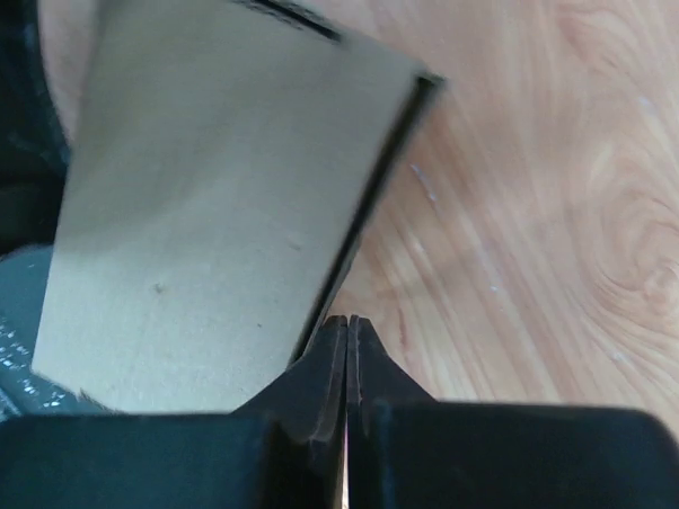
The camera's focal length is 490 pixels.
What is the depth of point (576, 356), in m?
0.159
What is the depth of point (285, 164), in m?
0.118
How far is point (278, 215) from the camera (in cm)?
12.1
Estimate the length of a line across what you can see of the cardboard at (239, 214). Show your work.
Physical size ~ 7.8 cm
Edge pixels: (68, 180), (354, 237)
Size in pixels = sqrt((354 - 68)**2 + (237 - 180)**2) = 292 px
